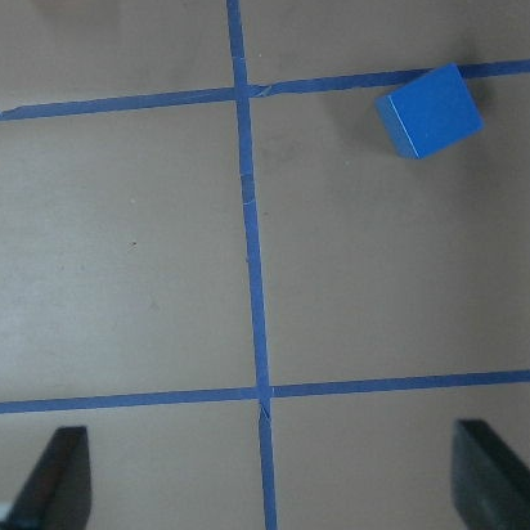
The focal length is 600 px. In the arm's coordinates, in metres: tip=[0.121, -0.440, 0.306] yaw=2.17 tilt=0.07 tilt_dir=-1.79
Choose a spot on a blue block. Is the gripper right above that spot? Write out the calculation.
Blue block: pixel (427, 115)
Where the gripper would land: (258, 270)
Gap right in the image ≈ 0.114 m
Gap up in the image ≈ 0.111 m
Image right, in the arm's axes = (cos(yaw), sin(yaw)) = (cos(2.17), sin(2.17)) = (-0.564, 0.826)
Image up, in the arm's axes = (-sin(yaw), cos(yaw)) = (-0.826, -0.564)
Move = gap right · image right + gap up · image up = 0.114 · (-0.564, 0.826) + 0.111 · (-0.826, -0.564) = (-0.156, 0.032) m
Target = tip + move = (0.121, -0.440) + (-0.156, 0.032) = (-0.035, -0.408) m
Length of the move = √((-0.156)² + 0.032²) = 0.159 m
Lined up (within 0.02 m)? 0.159 ≥ 0.02, so no
